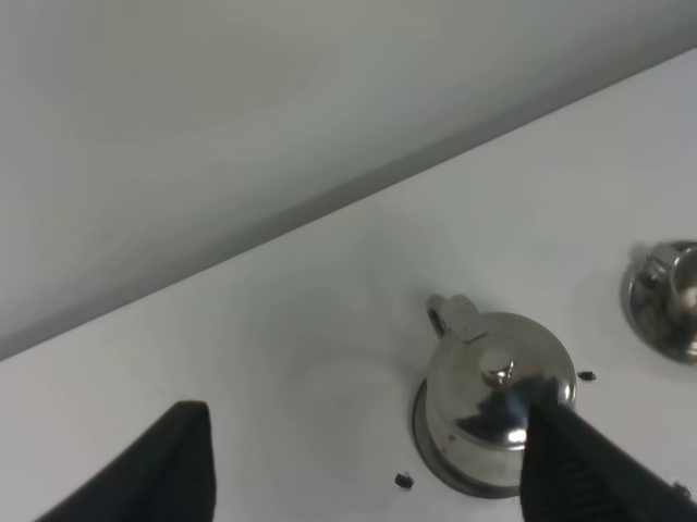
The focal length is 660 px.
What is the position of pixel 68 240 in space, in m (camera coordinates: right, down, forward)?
(-0.206, -0.018, 0.480)

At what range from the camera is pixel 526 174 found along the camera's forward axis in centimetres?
51.1

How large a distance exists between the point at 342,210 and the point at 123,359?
198 mm

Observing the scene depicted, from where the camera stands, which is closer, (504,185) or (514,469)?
(514,469)

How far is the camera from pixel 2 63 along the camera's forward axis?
13.79 inches

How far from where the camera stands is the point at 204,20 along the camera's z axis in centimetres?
38.2

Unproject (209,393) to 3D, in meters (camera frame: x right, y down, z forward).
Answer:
(-0.101, 0.089, 0.462)

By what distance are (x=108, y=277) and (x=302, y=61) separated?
0.773 feet

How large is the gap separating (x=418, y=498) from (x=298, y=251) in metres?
0.201

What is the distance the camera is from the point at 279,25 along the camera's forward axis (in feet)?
1.344

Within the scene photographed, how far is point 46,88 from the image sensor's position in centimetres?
37.4

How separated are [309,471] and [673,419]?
0.750 ft

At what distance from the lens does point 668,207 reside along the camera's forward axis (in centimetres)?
47.9

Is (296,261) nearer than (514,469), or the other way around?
(514,469)

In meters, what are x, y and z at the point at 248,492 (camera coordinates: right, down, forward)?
(-0.068, 0.145, 0.425)

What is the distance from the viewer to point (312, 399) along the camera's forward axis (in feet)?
1.471

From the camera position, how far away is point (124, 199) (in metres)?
0.471

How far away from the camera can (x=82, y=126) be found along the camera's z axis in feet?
1.331

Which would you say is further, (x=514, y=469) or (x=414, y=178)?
(x=414, y=178)

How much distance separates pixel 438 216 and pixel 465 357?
18.3 centimetres

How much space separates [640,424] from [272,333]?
250mm
